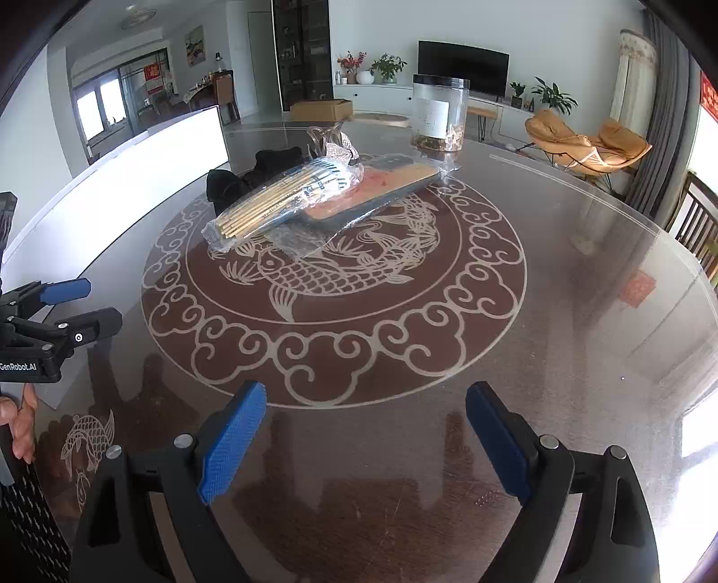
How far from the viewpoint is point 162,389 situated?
132mm

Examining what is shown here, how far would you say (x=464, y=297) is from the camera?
0.568 ft

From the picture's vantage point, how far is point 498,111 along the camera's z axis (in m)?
1.803

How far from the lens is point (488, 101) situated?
1786 millimetres

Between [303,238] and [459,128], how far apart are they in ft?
1.071

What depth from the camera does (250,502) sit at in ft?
0.321

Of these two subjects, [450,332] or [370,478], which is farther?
[450,332]

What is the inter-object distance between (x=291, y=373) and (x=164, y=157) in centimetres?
36.9

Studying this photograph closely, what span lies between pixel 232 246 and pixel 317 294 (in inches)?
3.79

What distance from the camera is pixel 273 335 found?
0.158 m

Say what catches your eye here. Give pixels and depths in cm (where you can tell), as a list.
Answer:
- flat plastic-wrapped packet [395,182]: 25.3 cm
- black lid [442,80]: 28.5 cm
- white sorting box [135,180]
- small glass vase [328,135]

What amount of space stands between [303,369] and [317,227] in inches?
4.59

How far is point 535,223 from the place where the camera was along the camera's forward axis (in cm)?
23.6

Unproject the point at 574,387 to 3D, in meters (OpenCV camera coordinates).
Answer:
(0.129, 0.048, 0.126)

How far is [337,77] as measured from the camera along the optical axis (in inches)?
88.92

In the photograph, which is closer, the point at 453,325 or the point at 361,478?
the point at 361,478

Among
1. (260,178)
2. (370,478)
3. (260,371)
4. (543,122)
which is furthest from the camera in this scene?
(543,122)

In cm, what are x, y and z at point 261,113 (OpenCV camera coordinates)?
(-153.2, -297.4, 324.0)
